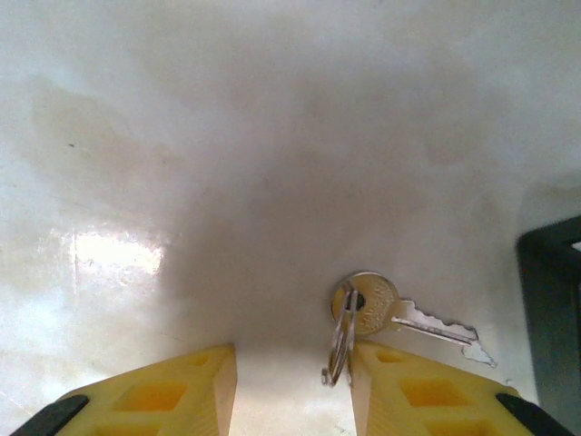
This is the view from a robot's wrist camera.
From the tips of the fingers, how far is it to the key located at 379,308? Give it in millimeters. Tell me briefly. The distance from the fingertips to the key located at 379,308 is 26 millimeters.
